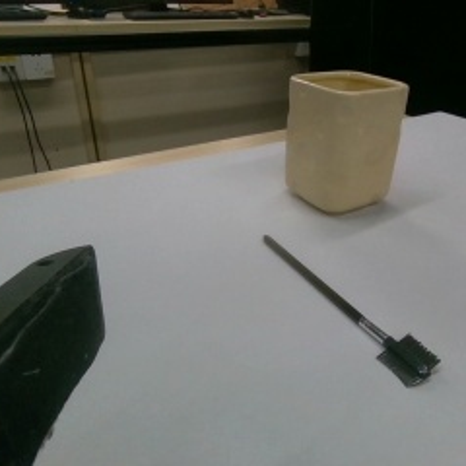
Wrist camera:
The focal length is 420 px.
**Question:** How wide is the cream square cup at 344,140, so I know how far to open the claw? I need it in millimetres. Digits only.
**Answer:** 99

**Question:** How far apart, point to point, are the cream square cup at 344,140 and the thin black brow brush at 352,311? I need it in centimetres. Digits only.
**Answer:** 14.5

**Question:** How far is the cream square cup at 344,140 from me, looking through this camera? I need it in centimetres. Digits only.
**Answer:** 33.8

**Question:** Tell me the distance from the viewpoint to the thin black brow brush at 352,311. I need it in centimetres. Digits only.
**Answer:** 26.3

